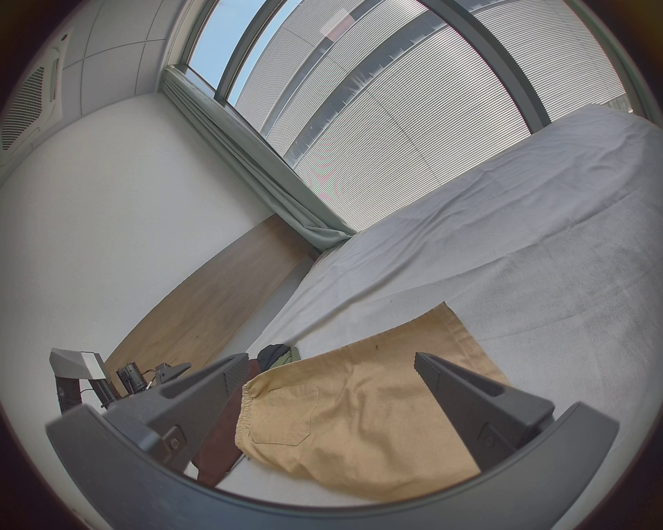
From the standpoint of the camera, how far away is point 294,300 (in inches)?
36.11

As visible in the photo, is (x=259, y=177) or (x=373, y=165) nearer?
(x=373, y=165)

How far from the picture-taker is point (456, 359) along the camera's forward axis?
0.182 meters

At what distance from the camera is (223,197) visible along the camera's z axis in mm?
1111

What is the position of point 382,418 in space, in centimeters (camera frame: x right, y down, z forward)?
(6.5, 19.0, 17.6)

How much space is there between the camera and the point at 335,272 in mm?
826

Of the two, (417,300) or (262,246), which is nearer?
(417,300)

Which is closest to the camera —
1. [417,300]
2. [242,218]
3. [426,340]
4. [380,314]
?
[426,340]

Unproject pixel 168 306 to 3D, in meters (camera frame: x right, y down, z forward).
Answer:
(-0.801, 0.204, 0.681)

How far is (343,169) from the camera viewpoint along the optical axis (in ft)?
3.308

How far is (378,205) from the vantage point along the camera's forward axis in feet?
3.464

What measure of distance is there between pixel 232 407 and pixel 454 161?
1.346 meters

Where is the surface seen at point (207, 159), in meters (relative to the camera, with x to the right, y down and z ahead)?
(-0.975, -0.834, 1.105)

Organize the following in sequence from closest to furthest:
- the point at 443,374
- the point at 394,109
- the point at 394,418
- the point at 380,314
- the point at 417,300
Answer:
the point at 443,374 → the point at 394,418 → the point at 417,300 → the point at 380,314 → the point at 394,109

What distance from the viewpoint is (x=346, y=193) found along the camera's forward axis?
108.9 cm

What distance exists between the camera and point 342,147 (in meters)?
0.930

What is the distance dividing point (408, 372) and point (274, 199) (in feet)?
4.087

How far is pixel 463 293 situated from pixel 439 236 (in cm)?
23.6

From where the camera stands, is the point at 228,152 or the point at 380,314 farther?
the point at 228,152

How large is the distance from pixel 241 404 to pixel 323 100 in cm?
138.0

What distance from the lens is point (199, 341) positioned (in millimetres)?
714

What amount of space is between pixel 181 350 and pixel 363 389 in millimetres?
892

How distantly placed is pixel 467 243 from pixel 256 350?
2.738 ft
